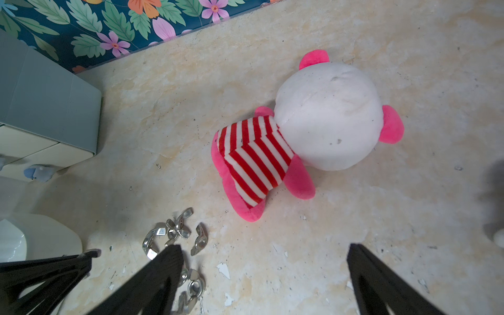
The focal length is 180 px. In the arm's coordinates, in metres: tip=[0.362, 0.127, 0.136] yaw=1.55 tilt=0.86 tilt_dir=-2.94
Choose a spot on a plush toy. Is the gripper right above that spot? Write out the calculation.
Plush toy: pixel (300, 130)
Spot straight below the gripper: (283, 240)
Gap right in the picture ~ 0.028 m
Gap up in the picture ~ 0.093 m
Picture right, in the arm's axes = (cos(yaw), sin(yaw)) = (cos(1.55), sin(1.55)) = (0.021, 1.000)
Picture up, in the arm's axes = (-sin(yaw), cos(yaw)) = (-1.000, 0.021)
Move = gap right * picture right + gap up * picture up = 0.028 * (0.021, 1.000) + 0.093 * (-1.000, 0.021) = (-0.092, 0.030) m
Target = tip + move = (0.362, 0.127) + (-0.092, 0.030) = (0.270, 0.157) m
Distance to move = sqrt((-0.092)**2 + 0.030**2) = 0.097 m
Lined up (within 0.02 m)? 0.097 >= 0.02, so no
